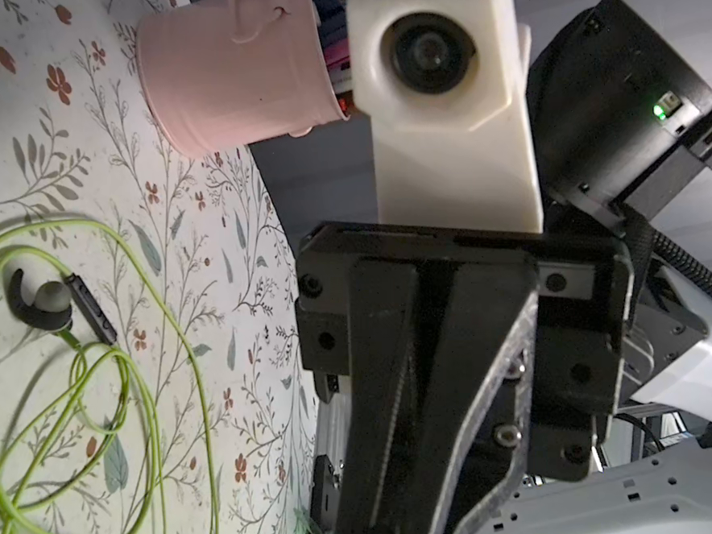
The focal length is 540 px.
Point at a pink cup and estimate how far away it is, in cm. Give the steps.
Location: (233, 72)
Opposite edges: (143, 87), (320, 41)
Size in pixels = sqrt((320 - 143)**2 + (87 - 41)**2) = 183 px
Actual size ~ 11.5 cm
Distance = focal length * actual size / size in pixels = 540 * 11.5 / 183 = 33.9 cm
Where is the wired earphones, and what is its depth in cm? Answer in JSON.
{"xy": [43, 308], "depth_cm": 21.1}
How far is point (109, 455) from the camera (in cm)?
25.0
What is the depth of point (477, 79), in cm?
12.3
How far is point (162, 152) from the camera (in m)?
0.350
